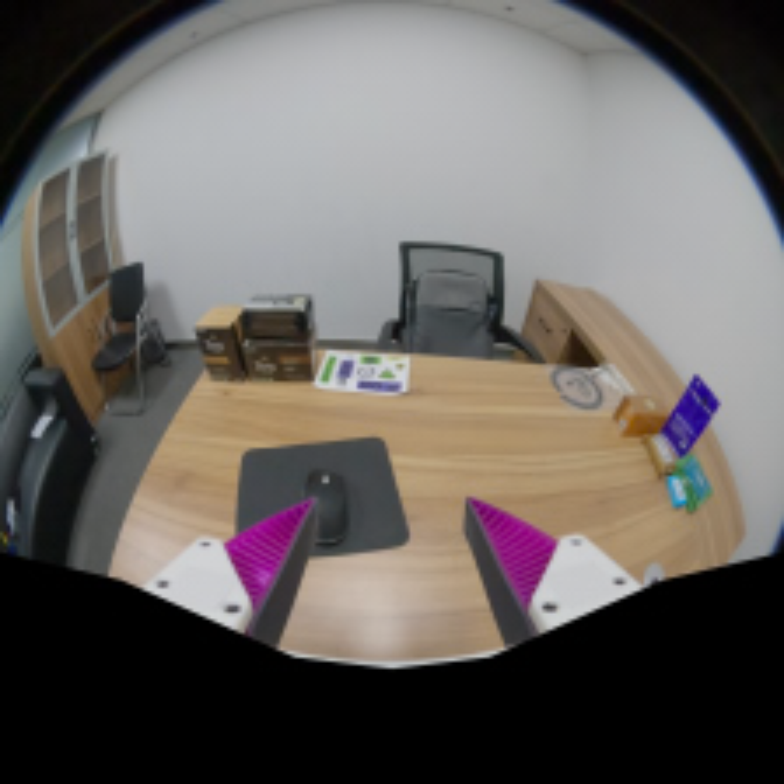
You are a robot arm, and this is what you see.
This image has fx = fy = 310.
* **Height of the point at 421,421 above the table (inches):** 0.0
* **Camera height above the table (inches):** 16.6
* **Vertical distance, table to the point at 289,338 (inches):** 4.2
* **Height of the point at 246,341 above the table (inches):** 3.9
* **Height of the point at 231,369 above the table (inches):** 1.6
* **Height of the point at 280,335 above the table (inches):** 4.4
